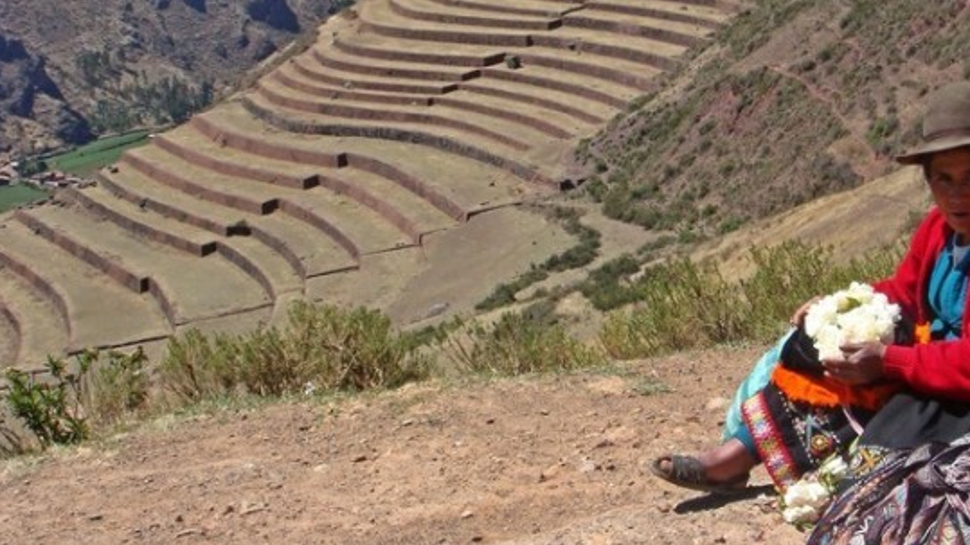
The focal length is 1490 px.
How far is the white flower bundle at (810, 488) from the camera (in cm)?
461.3
